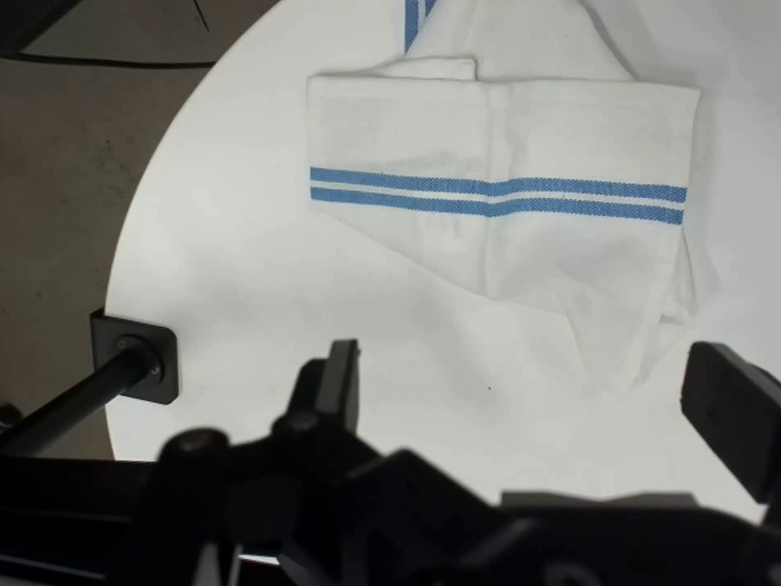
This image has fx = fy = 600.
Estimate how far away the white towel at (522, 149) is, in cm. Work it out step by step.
True size ~ 19.7 cm
Endpoints: (442, 277), (596, 35)
Size in the image = sqrt((596 - 442)**2 + (277 - 35)**2) = 287 px
Depth = focal length * true size / size in the image = 600 * 19.7 / 287 = 41.2 cm
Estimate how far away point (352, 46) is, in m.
0.44
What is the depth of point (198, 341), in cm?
55.6
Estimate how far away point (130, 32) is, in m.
1.35
